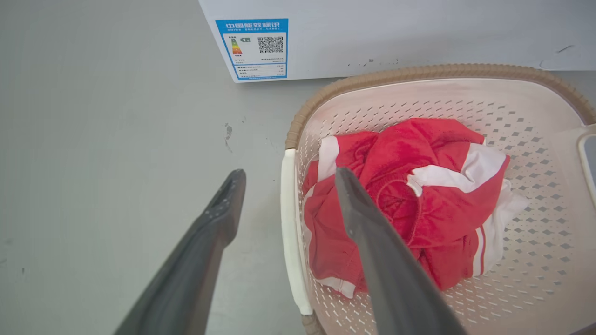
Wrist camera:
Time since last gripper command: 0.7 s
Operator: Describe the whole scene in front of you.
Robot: A pale basket with small holes and a tan rim stands on a grey surface, with crumpled red and white fabric inside it. Behind it is a white object carrying a blue and white label. Two dark gripper fingers reach in from the bottom of the view.
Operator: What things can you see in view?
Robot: Laundry basket, red and white fabric, white box-like object with a label, gripper fingers, grey surface
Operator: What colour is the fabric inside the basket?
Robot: The fabric is red with white parts.
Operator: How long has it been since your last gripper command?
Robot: 0.7 s
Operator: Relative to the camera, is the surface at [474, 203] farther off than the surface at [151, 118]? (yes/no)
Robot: no
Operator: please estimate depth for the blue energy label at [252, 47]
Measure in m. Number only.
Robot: 0.267
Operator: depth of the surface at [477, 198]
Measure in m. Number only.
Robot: 0.258
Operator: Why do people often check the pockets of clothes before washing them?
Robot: They check so that things like tissues, coins or keys don't go through the wash.
